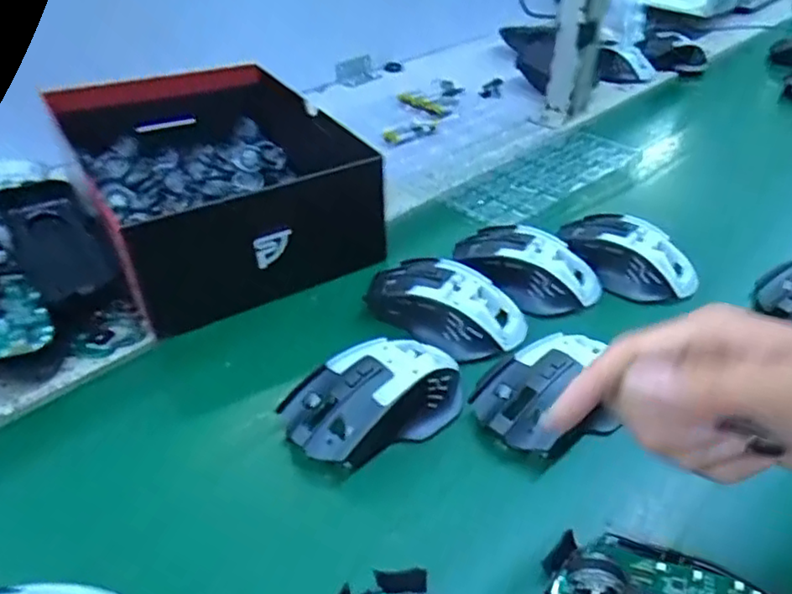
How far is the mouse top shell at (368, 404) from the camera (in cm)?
38.1
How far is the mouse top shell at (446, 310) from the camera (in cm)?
45.0
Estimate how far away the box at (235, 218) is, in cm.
52.8
